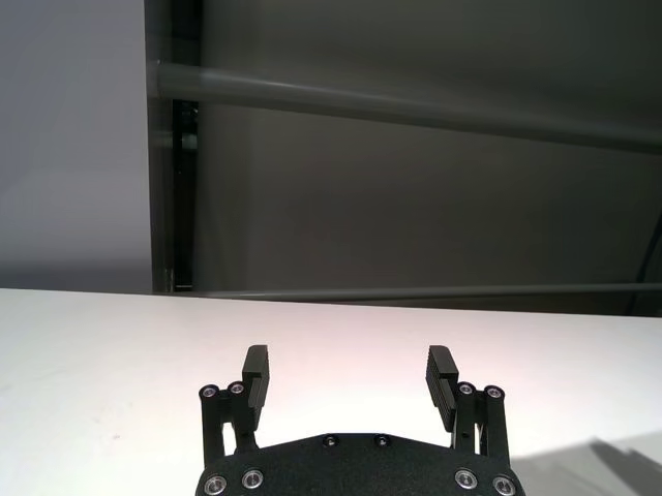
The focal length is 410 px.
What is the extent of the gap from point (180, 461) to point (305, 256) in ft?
2.267

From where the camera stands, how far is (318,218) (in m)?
0.905

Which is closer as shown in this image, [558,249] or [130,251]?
[130,251]

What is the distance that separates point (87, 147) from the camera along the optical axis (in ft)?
1.405

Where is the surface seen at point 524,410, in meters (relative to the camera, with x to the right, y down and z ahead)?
(0.164, 0.136, 0.335)

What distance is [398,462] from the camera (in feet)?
0.347

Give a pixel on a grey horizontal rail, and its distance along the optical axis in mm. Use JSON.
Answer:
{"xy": [415, 110], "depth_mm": 652}

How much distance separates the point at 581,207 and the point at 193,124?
992 mm

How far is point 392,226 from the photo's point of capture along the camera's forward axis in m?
0.953

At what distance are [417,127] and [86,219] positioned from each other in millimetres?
667

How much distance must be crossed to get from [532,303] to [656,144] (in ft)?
1.563

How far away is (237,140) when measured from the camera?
32.11 inches

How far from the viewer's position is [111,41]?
1.305 feet

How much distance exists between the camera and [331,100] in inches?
24.36

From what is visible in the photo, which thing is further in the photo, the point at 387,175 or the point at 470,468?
the point at 387,175

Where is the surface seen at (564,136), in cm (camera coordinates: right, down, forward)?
(43.2, -20.2, 73.3)

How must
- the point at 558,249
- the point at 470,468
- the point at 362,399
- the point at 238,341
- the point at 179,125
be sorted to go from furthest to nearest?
the point at 558,249
the point at 179,125
the point at 238,341
the point at 362,399
the point at 470,468

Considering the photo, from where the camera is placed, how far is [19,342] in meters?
0.344
